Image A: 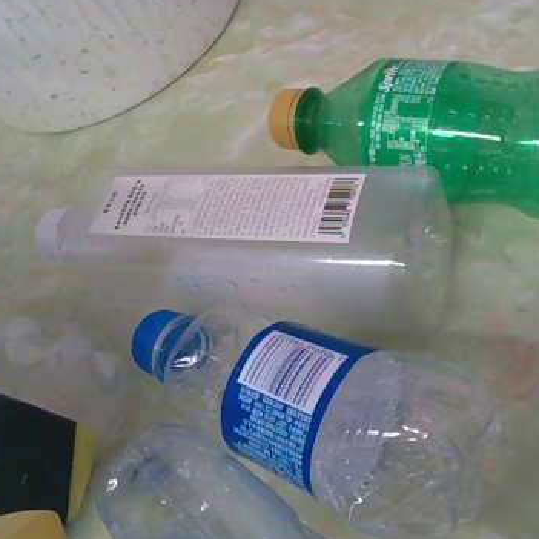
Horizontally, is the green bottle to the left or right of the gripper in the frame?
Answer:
right
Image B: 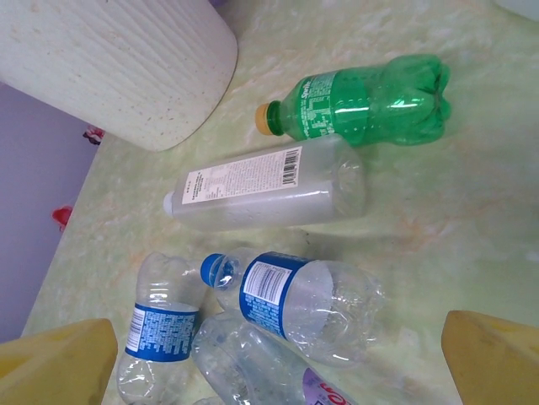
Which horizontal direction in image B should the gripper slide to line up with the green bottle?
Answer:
right
